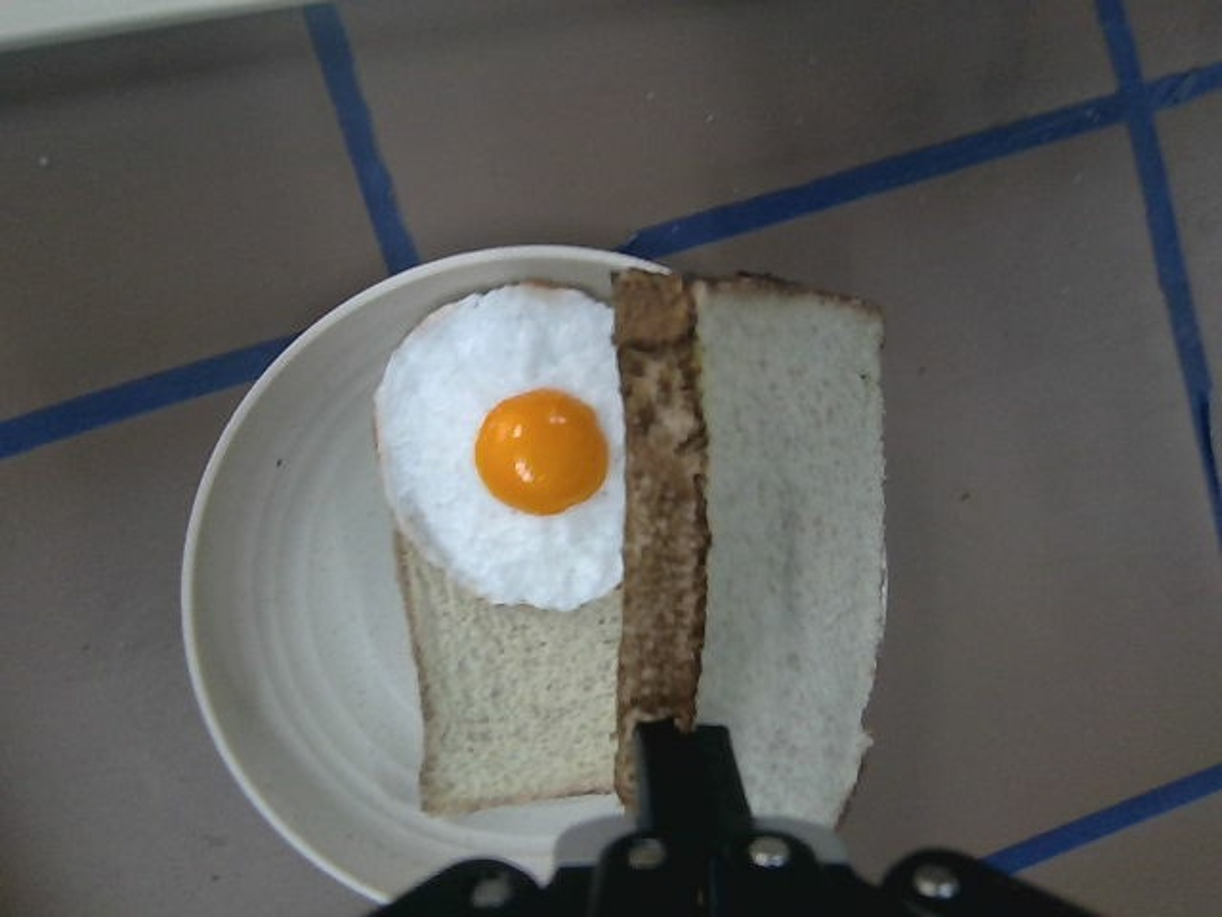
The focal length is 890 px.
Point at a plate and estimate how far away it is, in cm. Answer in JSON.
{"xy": [249, 633], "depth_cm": 25.2}
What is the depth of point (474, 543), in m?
0.25
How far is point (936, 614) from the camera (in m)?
0.30
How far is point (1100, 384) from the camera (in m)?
0.30
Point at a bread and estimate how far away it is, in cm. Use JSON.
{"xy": [789, 554], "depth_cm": 16.2}
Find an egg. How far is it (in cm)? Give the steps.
Pixel: (543, 451)
Endpoints: (499, 287), (499, 602)
Size in the image = 602 - 287 = 315 px
Physical size: about 8.8 cm
Depth = focal length * physical size / size in the image = 890 * 8.8 / 315 = 24.9 cm
